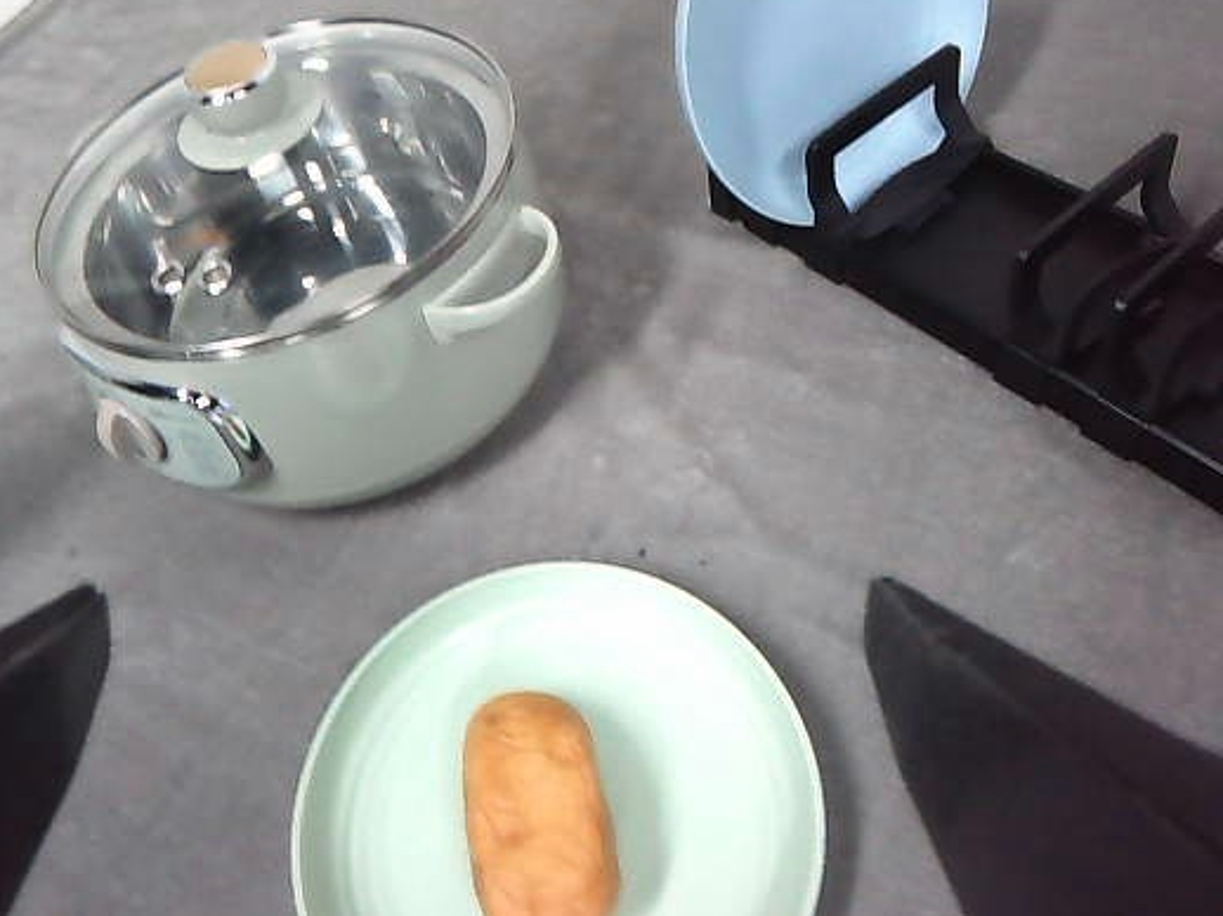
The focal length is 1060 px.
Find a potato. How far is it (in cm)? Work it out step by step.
Pixel: (541, 808)
Edge pixels: (467, 816), (608, 807)
Size in pixels = sqrt((608 - 467)**2 + (816 - 807)**2) = 141 px
Actual size ~ 5.0 cm
Depth = focal length * actual size / size in pixels = 1060 * 5.0 / 141 = 37.6 cm
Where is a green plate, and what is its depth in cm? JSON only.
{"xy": [397, 789], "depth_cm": 43.6}
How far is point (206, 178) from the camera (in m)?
0.57
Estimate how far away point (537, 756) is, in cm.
38.4
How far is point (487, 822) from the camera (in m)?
0.38
